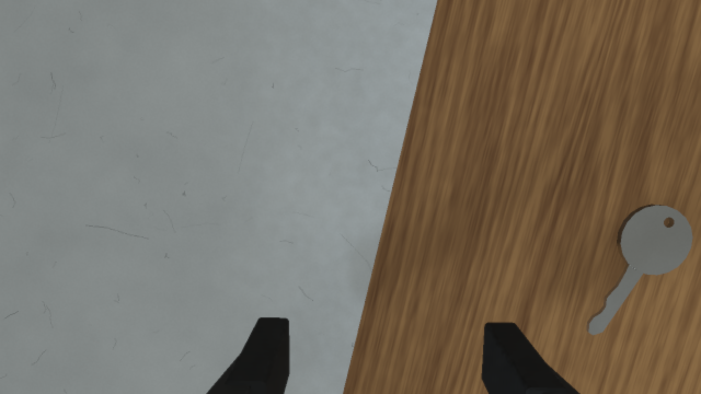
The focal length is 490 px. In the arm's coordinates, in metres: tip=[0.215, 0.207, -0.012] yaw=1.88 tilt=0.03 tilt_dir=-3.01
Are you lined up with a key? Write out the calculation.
Key: at (644, 254)
Going straight down, the gripper lands at: (380, 312)
Offset right in the picture ≈ 0.101 m
Offset up in the picture ≈ 0.027 m
Picture right, in the arm's axes = (cos(yaw), sin(yaw)) = (cos(1.88), sin(1.88)) = (-0.304, 0.953)
Picture up, in the arm's axes = (-sin(yaw), cos(yaw)) = (-0.953, -0.304)
Move = offset right * picture right + offset up * picture up = 0.101 * (-0.304, 0.953) + 0.027 * (-0.953, -0.304) = (-0.056, 0.088) m
Target = tip + move = (0.215, 0.207) + (-0.056, 0.088) = (0.159, 0.295) m
Distance to move = sqrt((-0.056)^2 + 0.088^2) = 0.104 m
Lined up (within 0.02 m)? 0.104 >= 0.02, so no
